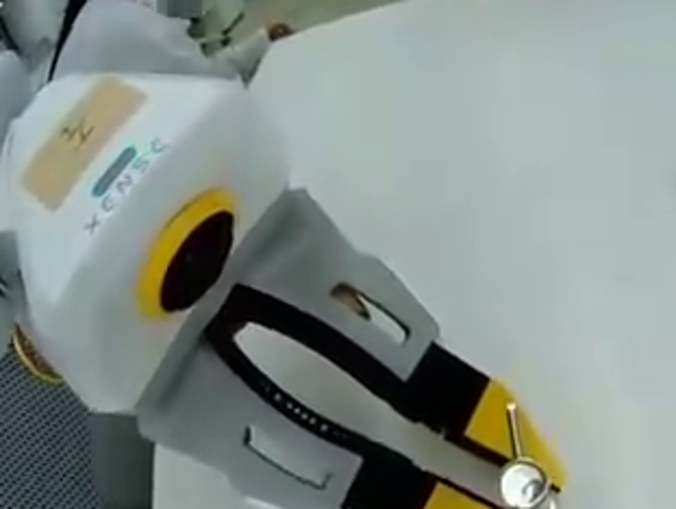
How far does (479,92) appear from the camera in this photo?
11.77 inches

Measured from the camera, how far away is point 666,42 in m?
0.277

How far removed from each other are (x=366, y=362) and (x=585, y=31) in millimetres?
340

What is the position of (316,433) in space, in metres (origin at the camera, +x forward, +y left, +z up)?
(0.122, 0.008, -0.048)

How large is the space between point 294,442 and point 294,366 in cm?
10.3

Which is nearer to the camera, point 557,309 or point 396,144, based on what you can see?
point 557,309

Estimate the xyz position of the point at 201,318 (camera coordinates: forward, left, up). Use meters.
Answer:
(0.119, 0.037, -0.015)

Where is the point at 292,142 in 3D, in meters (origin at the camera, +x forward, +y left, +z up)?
(0.341, 0.038, 0.083)

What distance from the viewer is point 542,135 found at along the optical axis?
0.252 m

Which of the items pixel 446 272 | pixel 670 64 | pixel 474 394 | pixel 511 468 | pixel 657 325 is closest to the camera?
pixel 511 468

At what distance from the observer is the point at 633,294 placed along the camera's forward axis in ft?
0.567

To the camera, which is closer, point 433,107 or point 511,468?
point 511,468

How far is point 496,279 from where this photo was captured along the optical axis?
0.674ft

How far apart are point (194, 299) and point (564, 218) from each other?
18.7cm

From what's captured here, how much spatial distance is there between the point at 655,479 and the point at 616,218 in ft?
0.429

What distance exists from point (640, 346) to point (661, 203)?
8.6 cm

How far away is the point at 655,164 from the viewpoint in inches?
8.24

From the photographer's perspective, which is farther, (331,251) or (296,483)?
(331,251)

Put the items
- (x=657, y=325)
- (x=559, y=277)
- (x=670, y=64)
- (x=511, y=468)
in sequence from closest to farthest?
1. (x=511, y=468)
2. (x=657, y=325)
3. (x=559, y=277)
4. (x=670, y=64)

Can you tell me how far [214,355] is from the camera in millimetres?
124

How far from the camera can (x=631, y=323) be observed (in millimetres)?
166

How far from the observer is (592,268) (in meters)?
0.189

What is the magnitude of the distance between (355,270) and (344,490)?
6.3 centimetres
